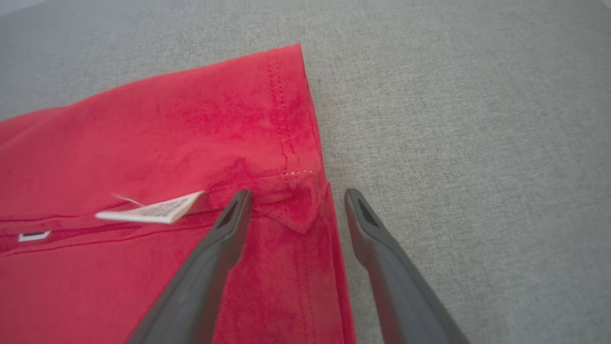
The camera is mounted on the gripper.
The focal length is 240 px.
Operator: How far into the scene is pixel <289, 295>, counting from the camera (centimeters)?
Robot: Roughly 10.5 centimeters from the viewpoint.
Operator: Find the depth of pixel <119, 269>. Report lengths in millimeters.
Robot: About 113 millimeters from the camera.
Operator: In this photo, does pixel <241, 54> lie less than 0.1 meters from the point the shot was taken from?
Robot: no
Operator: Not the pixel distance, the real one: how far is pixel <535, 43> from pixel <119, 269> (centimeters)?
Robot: ~29.1 centimeters
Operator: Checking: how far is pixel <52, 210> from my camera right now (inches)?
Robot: Depth: 4.7 inches.
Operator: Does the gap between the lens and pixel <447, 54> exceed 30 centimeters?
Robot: no
